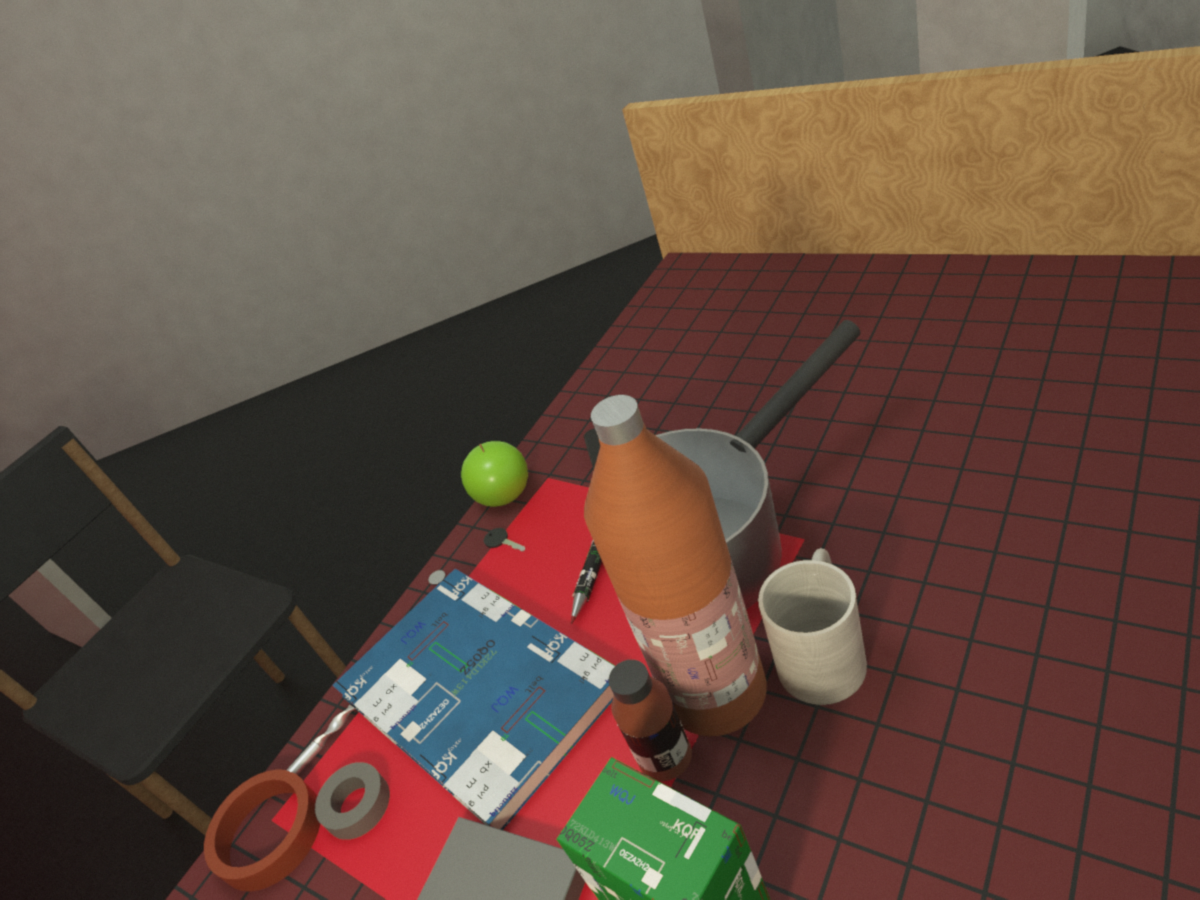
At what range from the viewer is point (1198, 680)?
24.72 inches

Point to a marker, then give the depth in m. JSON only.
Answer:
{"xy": [586, 581], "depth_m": 0.850}

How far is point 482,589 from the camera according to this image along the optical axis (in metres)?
0.876

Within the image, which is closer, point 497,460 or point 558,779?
point 558,779

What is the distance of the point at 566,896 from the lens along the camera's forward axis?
24.45 inches

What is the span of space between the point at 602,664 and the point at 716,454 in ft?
0.769

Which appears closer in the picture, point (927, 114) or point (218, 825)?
point (218, 825)

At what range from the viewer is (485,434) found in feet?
9.084

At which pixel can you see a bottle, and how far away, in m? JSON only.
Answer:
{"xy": [673, 572], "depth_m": 0.578}

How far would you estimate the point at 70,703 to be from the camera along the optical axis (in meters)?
1.696

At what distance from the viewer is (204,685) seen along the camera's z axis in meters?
1.625

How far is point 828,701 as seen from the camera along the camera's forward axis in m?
0.695

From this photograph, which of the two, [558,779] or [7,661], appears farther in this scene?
[7,661]

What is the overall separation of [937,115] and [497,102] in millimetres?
2294

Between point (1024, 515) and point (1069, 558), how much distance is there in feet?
0.191

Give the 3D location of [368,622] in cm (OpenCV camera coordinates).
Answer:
(-60.9, 45.4, 229.0)

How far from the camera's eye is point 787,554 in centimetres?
82.3

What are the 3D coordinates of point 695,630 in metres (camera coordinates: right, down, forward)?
(0.068, 0.128, 0.618)

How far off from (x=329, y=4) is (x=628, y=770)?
2829mm
